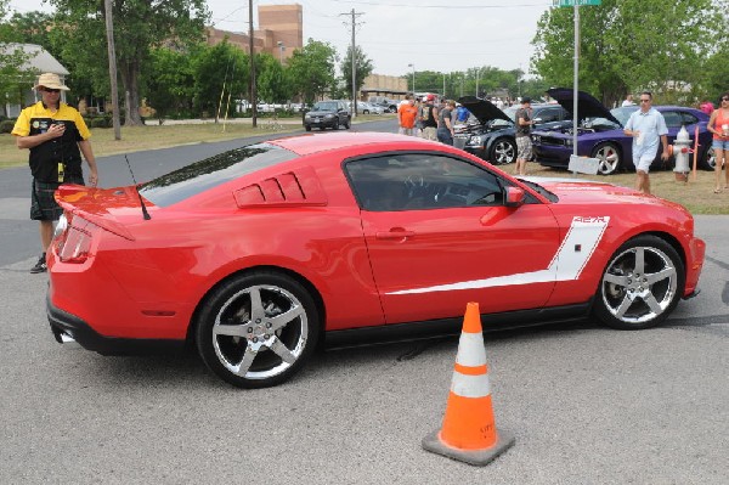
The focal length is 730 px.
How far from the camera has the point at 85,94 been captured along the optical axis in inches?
2840

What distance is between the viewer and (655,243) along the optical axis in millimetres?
5191

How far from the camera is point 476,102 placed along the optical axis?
16.8m

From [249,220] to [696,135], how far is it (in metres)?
14.2

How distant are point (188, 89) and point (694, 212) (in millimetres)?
59121

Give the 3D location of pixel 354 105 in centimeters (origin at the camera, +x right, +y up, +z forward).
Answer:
(-107, 1416, 7569)

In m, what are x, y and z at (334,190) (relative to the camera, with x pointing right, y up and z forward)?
(-0.18, 0.32, 4.50)

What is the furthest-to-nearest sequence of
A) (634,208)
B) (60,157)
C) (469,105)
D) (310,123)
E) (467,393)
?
1. (310,123)
2. (469,105)
3. (60,157)
4. (634,208)
5. (467,393)

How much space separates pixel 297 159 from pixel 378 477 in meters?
2.08

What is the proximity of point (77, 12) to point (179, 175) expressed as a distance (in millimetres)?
47049

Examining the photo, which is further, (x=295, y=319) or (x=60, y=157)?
(x=60, y=157)

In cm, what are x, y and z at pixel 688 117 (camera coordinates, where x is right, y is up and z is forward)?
(716, 277, 1623)

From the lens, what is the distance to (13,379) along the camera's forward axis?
176 inches

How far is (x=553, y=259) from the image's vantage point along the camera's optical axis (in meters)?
4.90

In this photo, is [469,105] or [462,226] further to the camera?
[469,105]

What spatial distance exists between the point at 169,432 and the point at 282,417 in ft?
1.91

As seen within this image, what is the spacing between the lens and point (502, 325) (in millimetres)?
4871

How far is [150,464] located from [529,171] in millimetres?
14632

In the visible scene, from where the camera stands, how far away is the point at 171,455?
3498 mm

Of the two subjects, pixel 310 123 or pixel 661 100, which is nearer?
pixel 661 100

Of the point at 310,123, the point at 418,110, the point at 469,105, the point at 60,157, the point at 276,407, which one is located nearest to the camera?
the point at 276,407

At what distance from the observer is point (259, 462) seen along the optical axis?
3.41 metres

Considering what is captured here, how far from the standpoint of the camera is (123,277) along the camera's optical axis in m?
3.98
